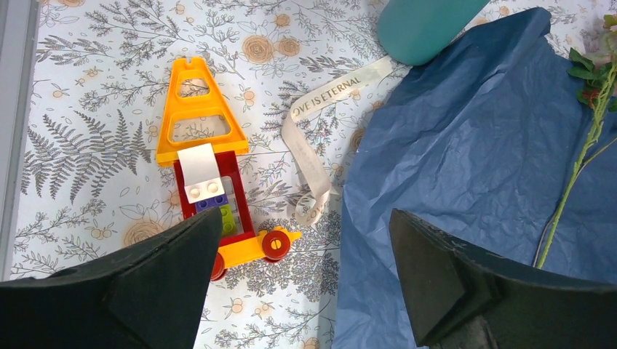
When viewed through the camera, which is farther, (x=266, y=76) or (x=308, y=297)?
(x=266, y=76)

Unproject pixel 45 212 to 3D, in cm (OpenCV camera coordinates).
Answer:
(-27.0, 3.5, 31.5)

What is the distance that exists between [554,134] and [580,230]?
0.145m

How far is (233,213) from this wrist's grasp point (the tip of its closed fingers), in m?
0.214

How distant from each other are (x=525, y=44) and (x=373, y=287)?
1.064 ft

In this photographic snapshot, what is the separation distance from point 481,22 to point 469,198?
0.941 feet

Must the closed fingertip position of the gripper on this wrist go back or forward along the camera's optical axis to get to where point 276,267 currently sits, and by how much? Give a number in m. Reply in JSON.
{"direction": "forward", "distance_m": 0.202}

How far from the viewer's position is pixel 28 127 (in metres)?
0.327

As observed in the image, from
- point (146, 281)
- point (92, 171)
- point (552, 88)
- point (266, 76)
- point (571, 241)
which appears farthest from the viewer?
point (552, 88)

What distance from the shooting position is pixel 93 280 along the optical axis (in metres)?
0.064

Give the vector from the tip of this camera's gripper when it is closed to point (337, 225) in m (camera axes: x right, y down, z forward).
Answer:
(0.036, 0.039, 0.226)

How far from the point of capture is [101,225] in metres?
0.323

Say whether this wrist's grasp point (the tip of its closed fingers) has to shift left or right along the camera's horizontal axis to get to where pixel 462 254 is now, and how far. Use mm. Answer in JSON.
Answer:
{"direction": "right", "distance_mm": 45}

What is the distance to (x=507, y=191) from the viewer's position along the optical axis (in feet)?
1.407

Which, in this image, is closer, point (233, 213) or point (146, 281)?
point (146, 281)

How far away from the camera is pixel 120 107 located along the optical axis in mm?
350

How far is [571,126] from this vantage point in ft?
1.573

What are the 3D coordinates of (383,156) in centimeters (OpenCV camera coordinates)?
(8.5, -2.5, 36.4)

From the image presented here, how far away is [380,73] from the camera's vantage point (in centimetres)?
42.6

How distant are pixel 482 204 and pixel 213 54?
0.399 meters

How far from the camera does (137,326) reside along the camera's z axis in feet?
0.256

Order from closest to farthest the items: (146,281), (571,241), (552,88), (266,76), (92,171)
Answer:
(146,281) → (92,171) → (266,76) → (571,241) → (552,88)

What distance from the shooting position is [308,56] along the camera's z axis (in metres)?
0.411

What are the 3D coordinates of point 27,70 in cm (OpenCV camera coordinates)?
(-31.0, -11.8, 34.0)

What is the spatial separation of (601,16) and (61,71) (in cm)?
82.9

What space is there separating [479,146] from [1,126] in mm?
557
